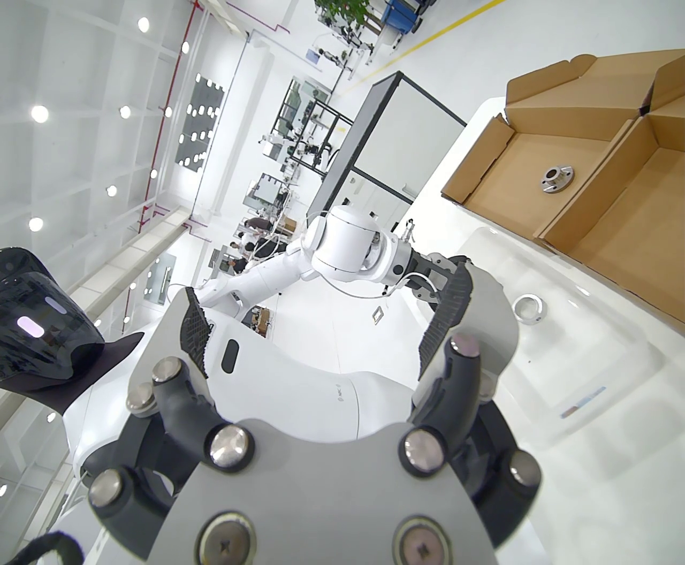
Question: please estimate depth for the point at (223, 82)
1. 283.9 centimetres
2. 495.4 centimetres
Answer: 2. 495.4 centimetres

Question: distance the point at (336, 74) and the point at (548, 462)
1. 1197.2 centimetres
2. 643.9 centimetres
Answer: 2. 643.9 centimetres

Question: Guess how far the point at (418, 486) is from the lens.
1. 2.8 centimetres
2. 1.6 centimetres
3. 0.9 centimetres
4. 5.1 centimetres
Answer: 4. 5.1 centimetres

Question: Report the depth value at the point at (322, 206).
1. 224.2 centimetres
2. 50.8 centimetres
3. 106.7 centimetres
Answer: 3. 106.7 centimetres

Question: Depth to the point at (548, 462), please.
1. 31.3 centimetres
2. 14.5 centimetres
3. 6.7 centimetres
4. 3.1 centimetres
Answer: 1. 31.3 centimetres

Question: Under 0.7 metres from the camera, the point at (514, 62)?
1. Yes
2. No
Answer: 2. No

